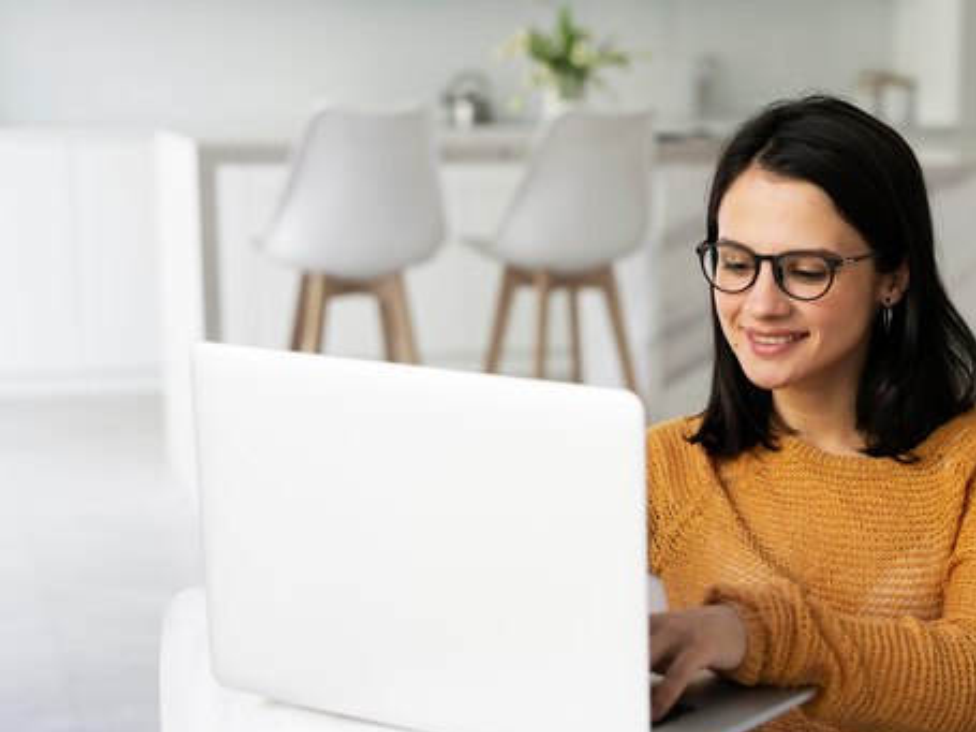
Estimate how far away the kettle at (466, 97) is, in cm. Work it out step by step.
Edge pixels: (466, 68), (466, 127)
Actual size ≈ 21.2 cm
Apparent size = 127 - 68 = 59 px
Focal length ≈ 2060 px
Depth = focal length × actual size / apparent size = 2060 × 21.2 / 59 = 740.2 cm
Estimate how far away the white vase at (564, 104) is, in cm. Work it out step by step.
Edge pixels: (542, 103), (583, 103)
Actual size ≈ 12.6 cm
Apparent size = 583 - 542 = 41 px
Depth = focal length × actual size / apparent size = 2060 × 12.6 / 41 = 633.1 cm
